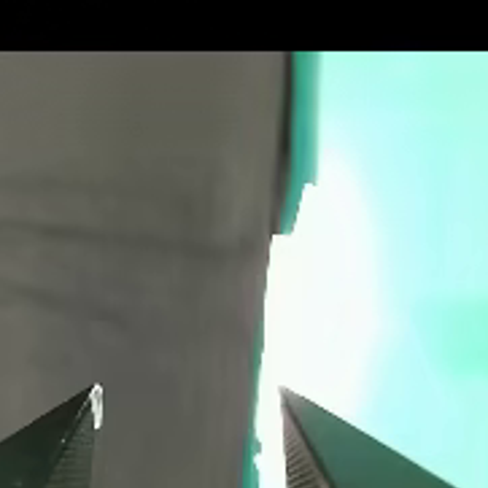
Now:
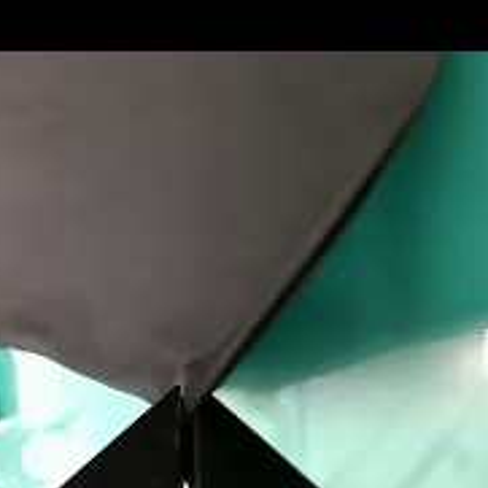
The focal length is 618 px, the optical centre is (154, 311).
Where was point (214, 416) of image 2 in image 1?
on the gripper
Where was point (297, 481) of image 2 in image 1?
on the gripper
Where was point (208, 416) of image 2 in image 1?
on the gripper
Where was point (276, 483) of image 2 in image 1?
on the gripper
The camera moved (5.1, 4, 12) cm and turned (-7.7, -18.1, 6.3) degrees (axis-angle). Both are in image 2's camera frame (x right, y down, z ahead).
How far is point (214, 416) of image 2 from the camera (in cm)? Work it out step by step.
Match in image 1: it moves with the camera, so can't triangulate
Depth by eye ~ 14.4 cm
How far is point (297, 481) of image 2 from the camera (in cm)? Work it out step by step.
Match in image 1: it moves with the camera, so can't triangulate
Depth by eye ~ 11.4 cm
